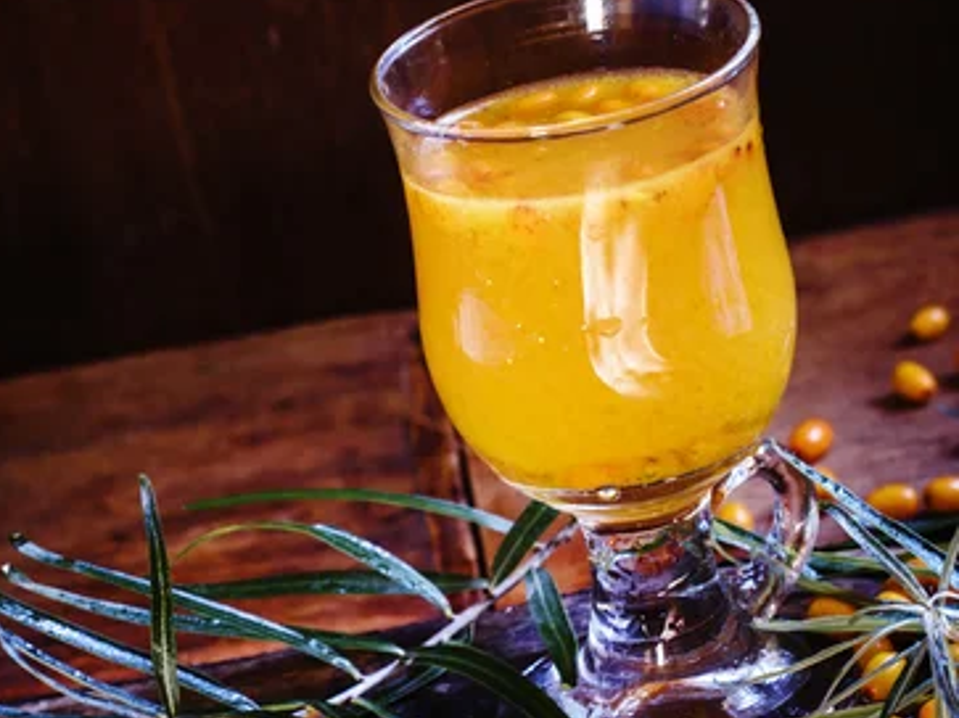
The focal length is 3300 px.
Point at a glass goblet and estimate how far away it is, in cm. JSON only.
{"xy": [611, 333], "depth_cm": 58.3}
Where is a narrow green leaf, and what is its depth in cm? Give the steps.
Location: (188, 600)
Opposite edges: (14, 545), (357, 669)
Span in pixels = √((357 − 14)² + (669 − 545)²) = 365 px
Actual span ≈ 6.9 cm
Distance = focal length × actual span / span in pixels = 3300 × 6.9 / 365 = 62.4 cm
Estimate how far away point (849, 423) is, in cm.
73.5
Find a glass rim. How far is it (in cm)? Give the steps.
Location: (579, 125)
Opposite edges: (371, 91), (759, 35)
Span in pixels = √((759 − 371)² + (91 − 35)²) = 392 px
Actual span ≈ 6.8 cm
Distance = focal length × actual span / span in pixels = 3300 × 6.8 / 392 = 57.2 cm
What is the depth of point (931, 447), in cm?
71.5
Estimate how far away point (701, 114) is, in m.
0.576
